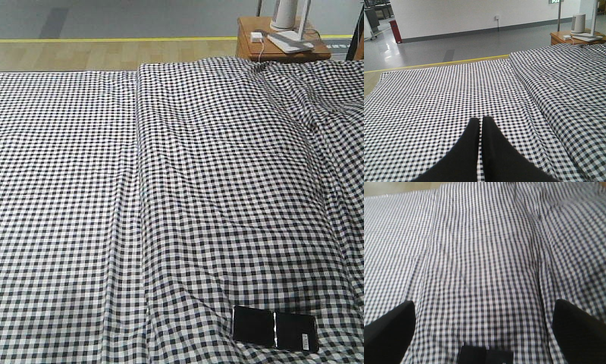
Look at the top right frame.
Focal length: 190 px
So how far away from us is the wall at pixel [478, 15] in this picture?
about 4.31 meters
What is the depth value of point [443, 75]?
about 1.34 meters
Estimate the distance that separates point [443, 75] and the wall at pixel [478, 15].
about 3.33 meters
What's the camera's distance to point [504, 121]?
about 0.80 meters
